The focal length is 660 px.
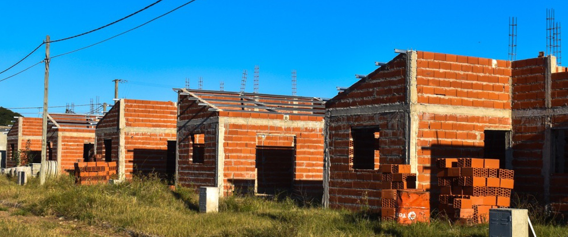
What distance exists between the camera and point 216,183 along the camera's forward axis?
19312mm

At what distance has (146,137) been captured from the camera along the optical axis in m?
25.8

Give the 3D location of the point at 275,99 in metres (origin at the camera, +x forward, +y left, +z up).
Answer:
(23.23, 0.29, 0.68)

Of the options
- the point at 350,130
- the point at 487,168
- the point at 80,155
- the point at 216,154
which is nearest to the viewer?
the point at 487,168

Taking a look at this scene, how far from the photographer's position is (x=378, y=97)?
47.9ft

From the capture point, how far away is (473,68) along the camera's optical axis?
14188 millimetres

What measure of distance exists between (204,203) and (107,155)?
1400 centimetres

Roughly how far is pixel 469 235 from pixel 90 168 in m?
15.1

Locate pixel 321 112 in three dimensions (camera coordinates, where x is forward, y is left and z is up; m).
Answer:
(22.08, -1.24, 0.19)

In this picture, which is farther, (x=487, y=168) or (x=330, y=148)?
(x=330, y=148)

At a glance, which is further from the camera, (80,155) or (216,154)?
(80,155)

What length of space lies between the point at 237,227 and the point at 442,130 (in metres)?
4.73

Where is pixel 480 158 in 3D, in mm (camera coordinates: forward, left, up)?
(12930, -3831, -788)

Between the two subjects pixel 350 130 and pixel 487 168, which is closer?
pixel 487 168

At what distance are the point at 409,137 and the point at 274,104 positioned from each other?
9.36 m

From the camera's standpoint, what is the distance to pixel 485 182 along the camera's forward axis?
12367 mm

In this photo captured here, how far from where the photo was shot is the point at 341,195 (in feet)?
51.0

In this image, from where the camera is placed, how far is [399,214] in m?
12.5

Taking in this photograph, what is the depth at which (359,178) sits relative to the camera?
14992 millimetres

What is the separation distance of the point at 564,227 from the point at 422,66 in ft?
13.6

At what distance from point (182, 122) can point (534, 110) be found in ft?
38.2

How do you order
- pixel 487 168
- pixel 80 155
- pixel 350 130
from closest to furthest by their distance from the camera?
pixel 487 168 < pixel 350 130 < pixel 80 155

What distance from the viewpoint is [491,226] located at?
9289 millimetres
